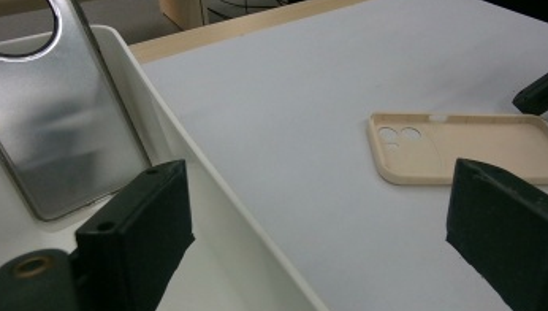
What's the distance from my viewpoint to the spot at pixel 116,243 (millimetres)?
65
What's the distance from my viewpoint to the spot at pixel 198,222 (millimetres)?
224
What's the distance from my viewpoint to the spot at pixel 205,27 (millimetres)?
519
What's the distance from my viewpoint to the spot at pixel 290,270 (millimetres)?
114
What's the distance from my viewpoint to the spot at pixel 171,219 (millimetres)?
88
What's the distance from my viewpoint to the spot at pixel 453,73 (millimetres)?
383
